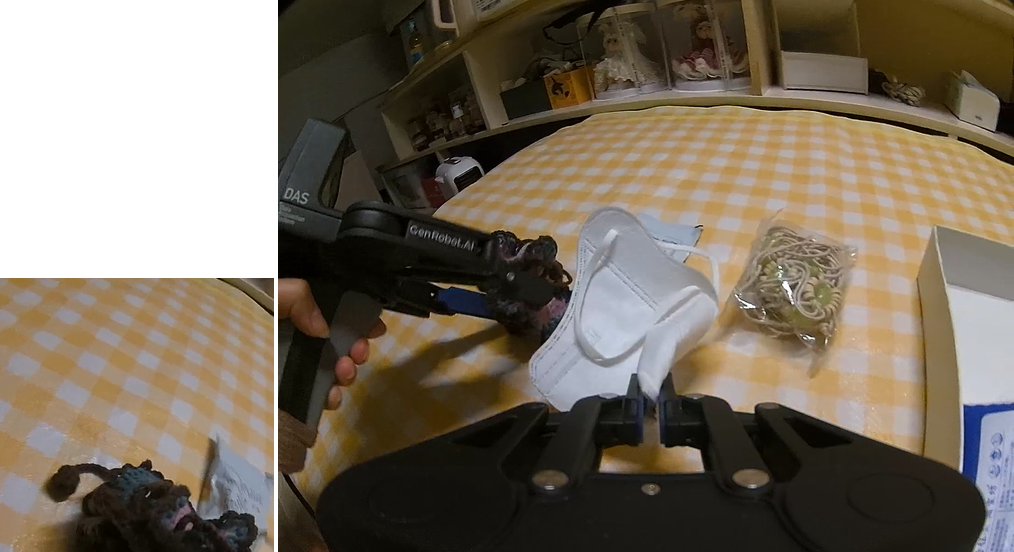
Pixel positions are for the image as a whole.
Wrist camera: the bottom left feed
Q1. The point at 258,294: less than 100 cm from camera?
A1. yes

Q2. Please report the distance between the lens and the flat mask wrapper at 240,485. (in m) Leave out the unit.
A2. 0.233

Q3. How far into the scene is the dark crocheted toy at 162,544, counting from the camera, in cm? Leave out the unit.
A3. 11.5

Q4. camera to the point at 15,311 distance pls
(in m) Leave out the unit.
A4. 0.254

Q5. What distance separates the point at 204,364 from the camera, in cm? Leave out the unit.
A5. 32.3

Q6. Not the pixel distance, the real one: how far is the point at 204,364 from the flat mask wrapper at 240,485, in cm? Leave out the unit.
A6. 13.4

